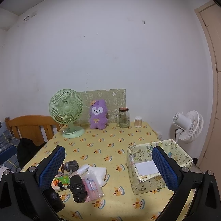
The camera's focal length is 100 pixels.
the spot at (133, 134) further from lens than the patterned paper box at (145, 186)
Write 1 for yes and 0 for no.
1
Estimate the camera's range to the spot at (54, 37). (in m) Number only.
0.701
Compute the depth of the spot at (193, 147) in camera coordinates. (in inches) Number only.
37.1
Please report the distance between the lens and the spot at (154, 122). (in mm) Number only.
882
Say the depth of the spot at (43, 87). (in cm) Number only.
81.8
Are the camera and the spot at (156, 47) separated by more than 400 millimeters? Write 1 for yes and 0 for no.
1
